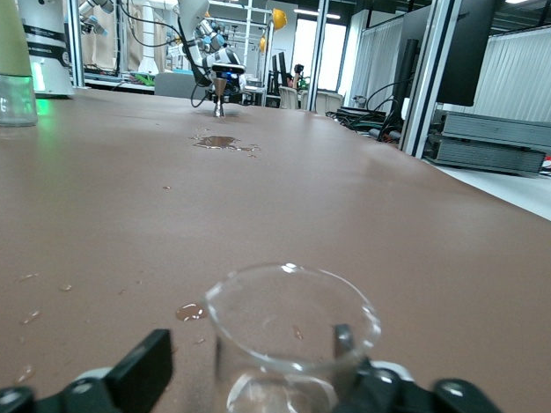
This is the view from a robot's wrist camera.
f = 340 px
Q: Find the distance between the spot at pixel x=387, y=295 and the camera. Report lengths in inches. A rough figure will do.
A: 9 inches
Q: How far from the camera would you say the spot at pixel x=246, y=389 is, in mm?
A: 138 millimeters
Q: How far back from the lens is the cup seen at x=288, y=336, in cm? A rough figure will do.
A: 17 centimeters
